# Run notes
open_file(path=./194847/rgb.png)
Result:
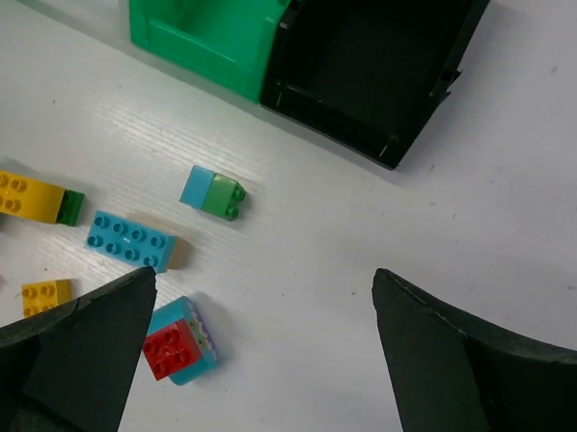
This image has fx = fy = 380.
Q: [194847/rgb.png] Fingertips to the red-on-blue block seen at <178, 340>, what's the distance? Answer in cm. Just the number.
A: 14.9
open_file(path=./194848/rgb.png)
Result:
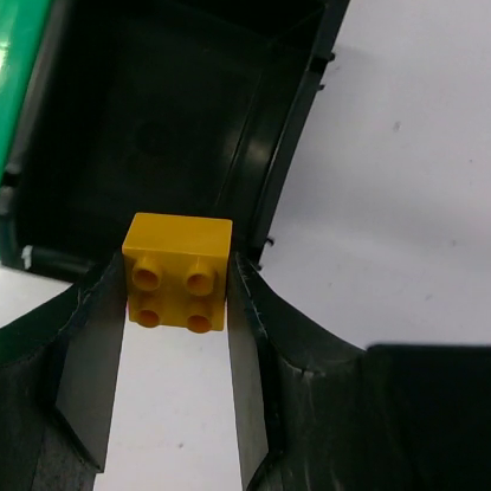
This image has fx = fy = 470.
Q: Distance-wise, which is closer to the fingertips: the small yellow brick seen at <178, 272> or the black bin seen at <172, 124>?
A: small yellow brick
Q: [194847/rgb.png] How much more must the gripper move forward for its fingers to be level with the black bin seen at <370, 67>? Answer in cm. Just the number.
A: 23.6
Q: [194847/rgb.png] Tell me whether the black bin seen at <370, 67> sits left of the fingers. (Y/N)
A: N
